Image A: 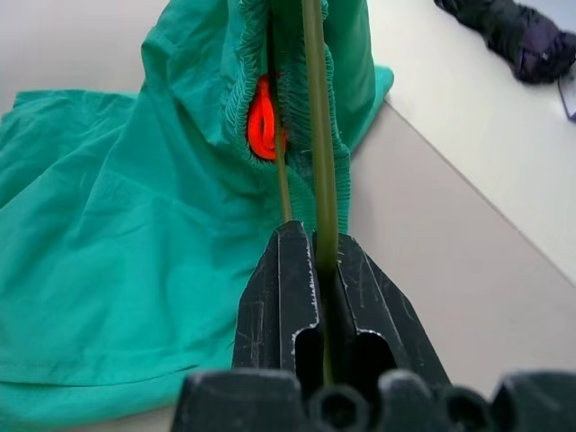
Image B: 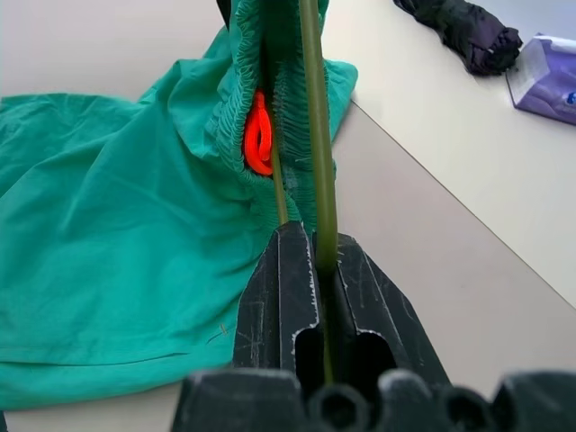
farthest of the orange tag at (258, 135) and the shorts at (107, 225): The shorts.
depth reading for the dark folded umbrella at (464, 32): 19.7 inches.
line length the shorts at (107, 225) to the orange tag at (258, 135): 6.5 inches.
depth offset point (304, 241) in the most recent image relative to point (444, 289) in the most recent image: -8.2 inches.
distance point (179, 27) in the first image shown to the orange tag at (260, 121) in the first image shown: 4.3 inches.
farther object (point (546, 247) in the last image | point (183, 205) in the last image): Point (546, 247) in the last image.
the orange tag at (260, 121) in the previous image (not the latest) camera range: 5.4 inches.
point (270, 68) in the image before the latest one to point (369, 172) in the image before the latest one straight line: 8.0 inches.
